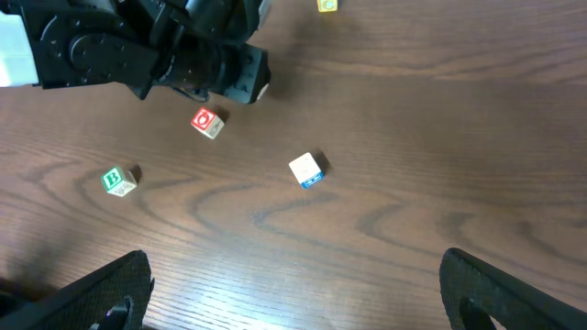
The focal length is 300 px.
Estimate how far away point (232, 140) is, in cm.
43.8
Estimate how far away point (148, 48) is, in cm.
22.4
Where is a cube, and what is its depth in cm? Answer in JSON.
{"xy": [206, 123], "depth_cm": 42.1}
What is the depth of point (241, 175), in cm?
41.7
